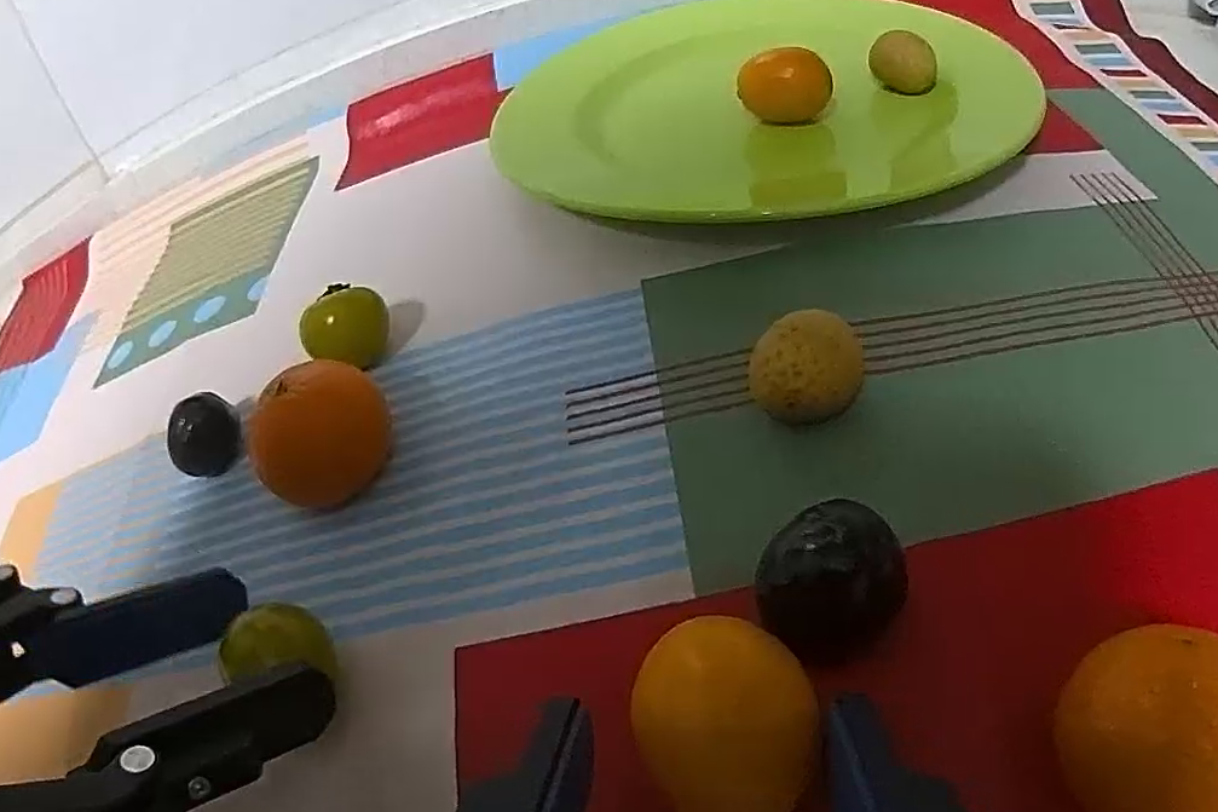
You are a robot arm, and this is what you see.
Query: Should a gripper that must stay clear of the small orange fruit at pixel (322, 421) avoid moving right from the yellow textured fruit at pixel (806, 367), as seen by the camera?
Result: No.
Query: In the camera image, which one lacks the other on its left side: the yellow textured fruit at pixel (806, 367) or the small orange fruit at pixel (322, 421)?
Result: The small orange fruit.
